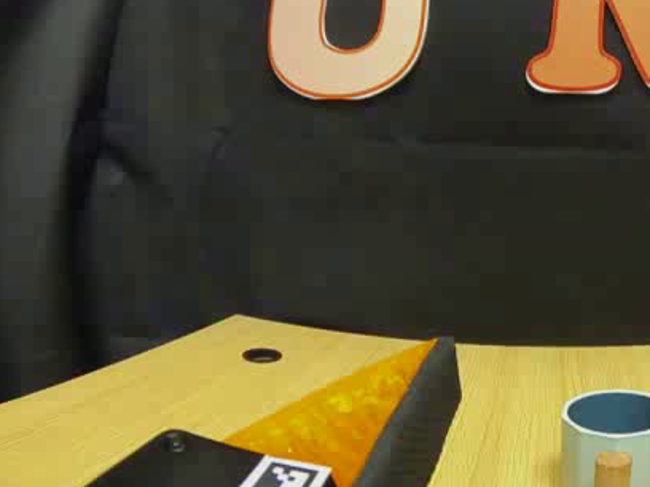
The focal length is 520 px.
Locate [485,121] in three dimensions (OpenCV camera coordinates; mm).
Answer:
(208, -183, 629)

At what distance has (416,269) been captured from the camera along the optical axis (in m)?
0.727

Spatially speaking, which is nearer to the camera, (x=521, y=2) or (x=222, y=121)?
(x=521, y=2)

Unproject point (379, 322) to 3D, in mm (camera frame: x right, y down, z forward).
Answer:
(77, 134, 774)

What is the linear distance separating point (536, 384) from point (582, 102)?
1.332ft

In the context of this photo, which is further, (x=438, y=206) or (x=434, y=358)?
(x=438, y=206)

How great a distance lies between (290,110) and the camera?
76.1 centimetres

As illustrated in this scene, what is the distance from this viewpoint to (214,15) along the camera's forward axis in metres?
0.802

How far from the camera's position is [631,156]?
549mm

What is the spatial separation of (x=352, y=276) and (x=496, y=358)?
25.9cm

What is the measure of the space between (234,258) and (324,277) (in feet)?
0.560

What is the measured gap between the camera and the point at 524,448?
393 mm

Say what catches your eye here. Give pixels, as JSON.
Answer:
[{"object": "cup", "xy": [615, 433]}]

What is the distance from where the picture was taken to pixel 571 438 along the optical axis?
0.279m

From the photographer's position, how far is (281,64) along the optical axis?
750mm

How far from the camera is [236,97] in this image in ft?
2.631

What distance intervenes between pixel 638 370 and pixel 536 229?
0.822ft

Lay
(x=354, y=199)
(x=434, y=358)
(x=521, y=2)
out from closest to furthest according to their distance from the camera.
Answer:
(x=434, y=358) → (x=521, y=2) → (x=354, y=199)
